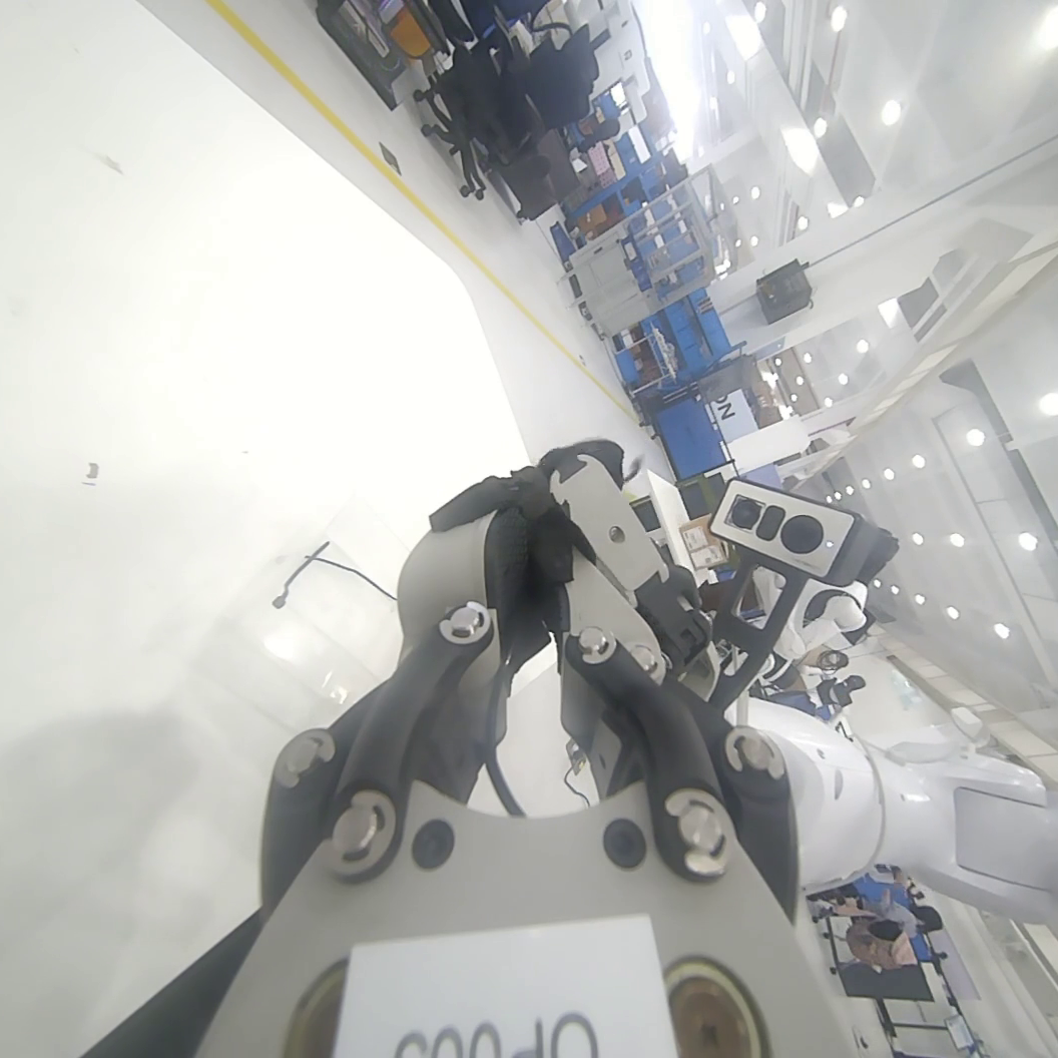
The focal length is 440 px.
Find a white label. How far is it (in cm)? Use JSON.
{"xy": [501, 987], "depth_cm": 4.9}
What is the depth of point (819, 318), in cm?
502.2
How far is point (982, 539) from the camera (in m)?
5.399
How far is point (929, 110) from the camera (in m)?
4.129
